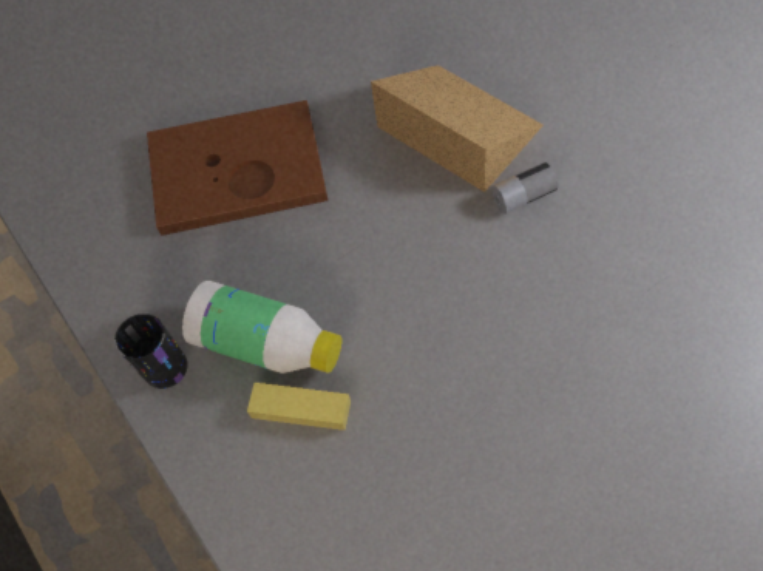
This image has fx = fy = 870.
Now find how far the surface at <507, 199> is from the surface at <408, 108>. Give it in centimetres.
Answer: 11cm.
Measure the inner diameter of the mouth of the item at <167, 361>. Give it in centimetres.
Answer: 3cm.
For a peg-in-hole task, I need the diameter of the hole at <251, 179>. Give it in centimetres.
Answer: 4cm.
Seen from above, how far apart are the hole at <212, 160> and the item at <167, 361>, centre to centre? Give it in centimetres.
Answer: 19cm.
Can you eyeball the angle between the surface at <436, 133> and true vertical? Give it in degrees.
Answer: 0°.
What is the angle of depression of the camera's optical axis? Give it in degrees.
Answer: 61°.
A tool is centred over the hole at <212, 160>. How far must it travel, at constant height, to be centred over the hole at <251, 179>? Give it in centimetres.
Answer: 4cm.
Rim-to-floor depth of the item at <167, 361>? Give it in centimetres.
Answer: 5cm.
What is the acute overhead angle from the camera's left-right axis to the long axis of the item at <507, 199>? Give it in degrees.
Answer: 25°.
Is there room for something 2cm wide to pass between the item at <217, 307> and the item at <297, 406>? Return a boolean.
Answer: False
